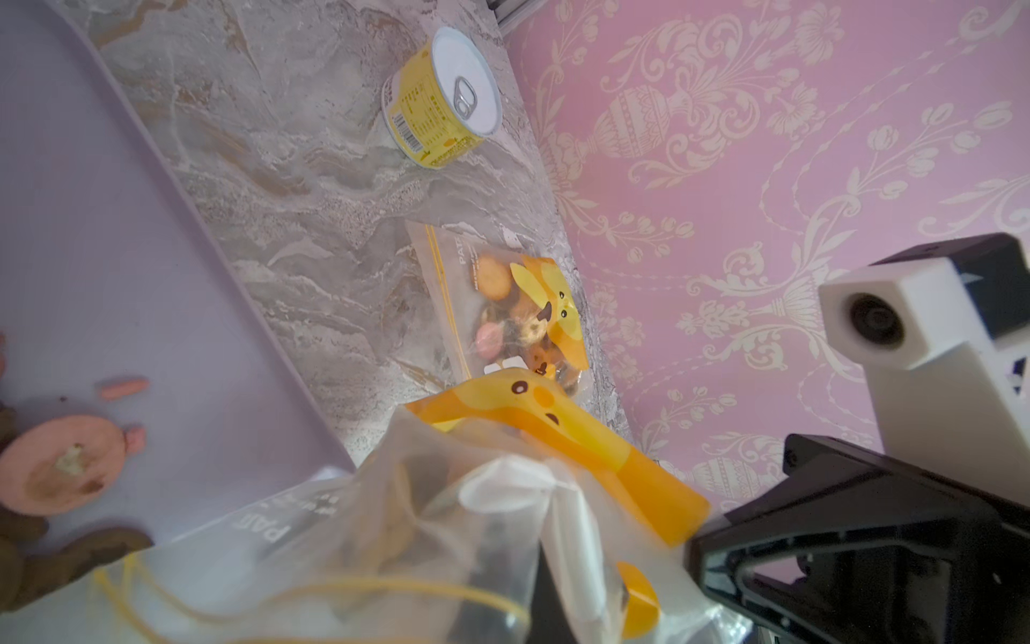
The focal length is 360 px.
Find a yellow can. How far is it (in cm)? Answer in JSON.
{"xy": [441, 97], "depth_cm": 25.2}
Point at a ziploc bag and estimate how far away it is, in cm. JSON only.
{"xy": [502, 293], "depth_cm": 32.9}
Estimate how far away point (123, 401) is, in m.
0.144
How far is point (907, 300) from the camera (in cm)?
12.1
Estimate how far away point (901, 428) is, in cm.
15.1
